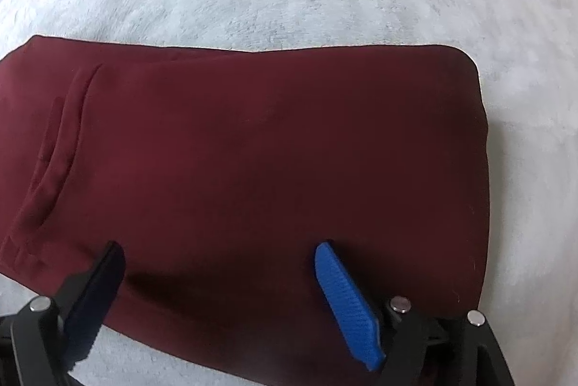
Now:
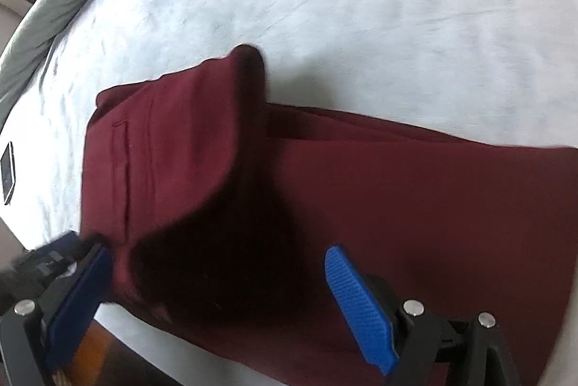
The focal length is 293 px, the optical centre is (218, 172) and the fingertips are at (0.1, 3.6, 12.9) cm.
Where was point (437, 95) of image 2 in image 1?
[299, 32]
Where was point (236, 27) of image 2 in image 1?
out of view
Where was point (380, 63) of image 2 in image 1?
[248, 11]
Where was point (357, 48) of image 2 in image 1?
[229, 1]
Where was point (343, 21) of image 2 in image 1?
out of view
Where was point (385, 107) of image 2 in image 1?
[242, 43]
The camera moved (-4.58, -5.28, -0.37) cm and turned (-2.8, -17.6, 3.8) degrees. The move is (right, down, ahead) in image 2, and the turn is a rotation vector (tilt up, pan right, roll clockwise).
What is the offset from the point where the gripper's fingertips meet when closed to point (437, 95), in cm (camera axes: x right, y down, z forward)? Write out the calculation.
Match in image 1: (299, 32)
Lens distortion: large, but it has little effect on this depth
Corrected for the turn = (299, 32) rotated by (2.8, 17.6, -3.8) degrees = (400, -18)
Parallax in y = -18 - 95 = -113 px
Pixels from centre = -18 - 172 = -190 px
Depth = (focal length * move down - pixels from centre * move ahead) / parallax = (293 * (-5.28) - (-190) * (-0.37)) / (-113) = (-1547.04 - 70.3) / (-113) = -1617.34 / (-113) = 14.3 cm
Right of the camera ≈ 13.9 cm
Down from the camera ≈ -4.9 cm
Offset = (right, down, depth) - fingertips = (13.9, -4.9, 14.3) - (0.1, 3.6, 12.9) = (13.8, -8.5, 1.4) cm
Between the fingers? no
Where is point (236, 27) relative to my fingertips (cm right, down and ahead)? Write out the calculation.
Match in image 1: out of view, so can't triangulate
Estimated depth ≈ 27.6 cm
Right of the camera ≈ 1.9 cm
Down from the camera ≈ -14.9 cm
Offset = (right, down, depth) - fingertips = (1.9, -14.9, 27.6) - (0.1, 3.6, 12.9) = (1.8, -18.5, 14.7) cm
Between the fingers? no
